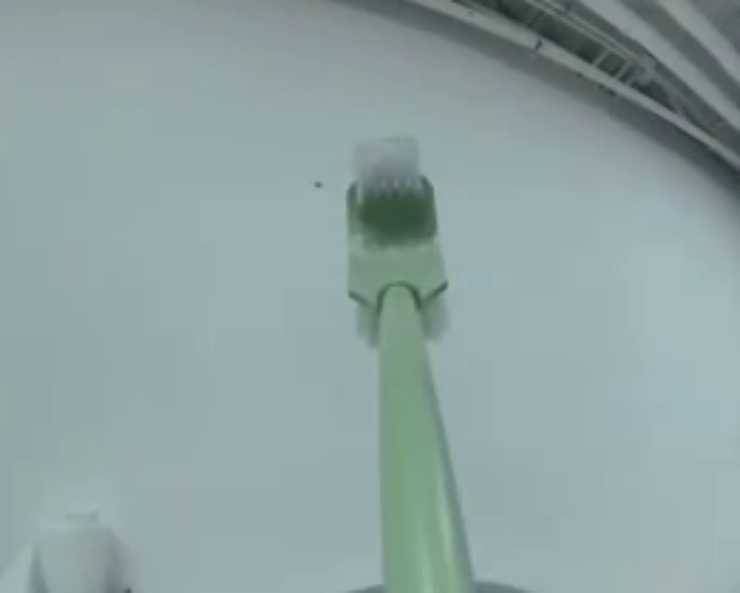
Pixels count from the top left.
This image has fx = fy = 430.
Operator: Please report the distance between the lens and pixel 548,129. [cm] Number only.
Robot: 128.2
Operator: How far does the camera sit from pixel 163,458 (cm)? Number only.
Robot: 51.6
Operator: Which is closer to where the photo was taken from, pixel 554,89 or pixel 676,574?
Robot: pixel 676,574
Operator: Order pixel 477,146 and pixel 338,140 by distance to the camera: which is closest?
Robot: pixel 338,140
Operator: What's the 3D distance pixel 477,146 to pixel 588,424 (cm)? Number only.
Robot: 73.4
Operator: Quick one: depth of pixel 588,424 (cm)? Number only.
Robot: 81.5
